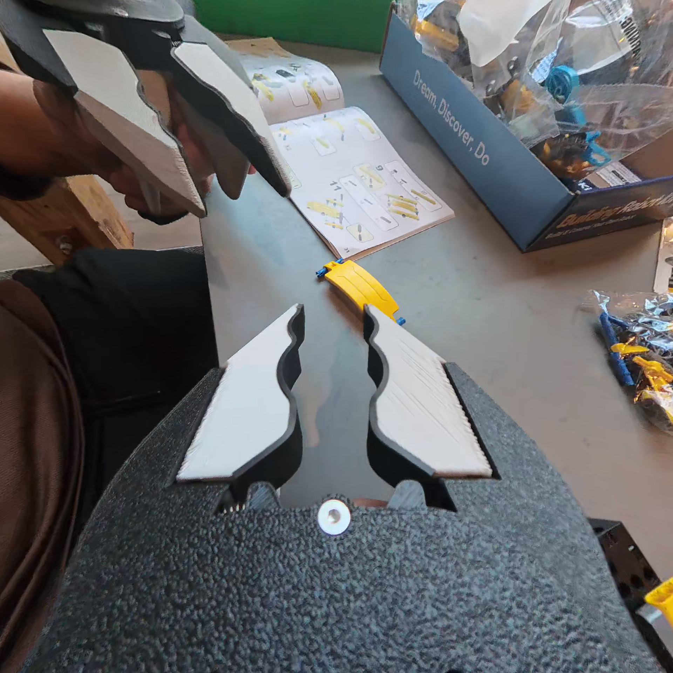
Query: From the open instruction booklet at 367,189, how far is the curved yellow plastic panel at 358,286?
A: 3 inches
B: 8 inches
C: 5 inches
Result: C
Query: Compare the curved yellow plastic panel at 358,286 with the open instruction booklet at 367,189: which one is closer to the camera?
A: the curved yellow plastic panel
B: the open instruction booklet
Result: A
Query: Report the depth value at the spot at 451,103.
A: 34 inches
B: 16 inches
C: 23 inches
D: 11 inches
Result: D
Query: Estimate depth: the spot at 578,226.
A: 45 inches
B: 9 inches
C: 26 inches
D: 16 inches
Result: B
